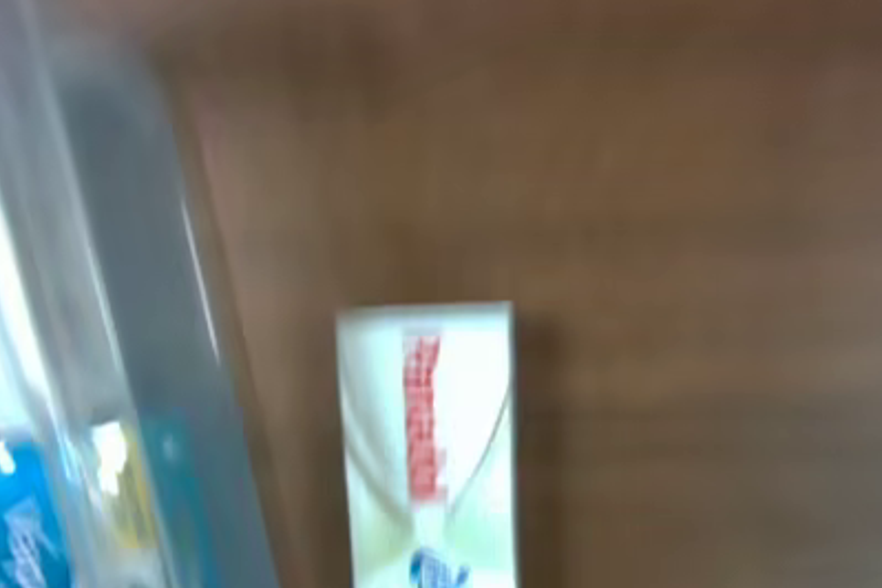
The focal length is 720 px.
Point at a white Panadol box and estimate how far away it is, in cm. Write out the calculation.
Position in the image: (425, 357)
Edge pixels: (349, 510), (511, 505)
Apparent span = sqrt((511 - 349)**2 + (510 - 505)**2) = 162 px
Physical span ~ 4.7 cm
Depth = focal length * physical span / apparent span = 720 * 4.7 / 162 = 20.9 cm
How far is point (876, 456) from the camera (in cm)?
23.1
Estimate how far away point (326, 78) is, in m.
0.22
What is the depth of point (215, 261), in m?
0.23
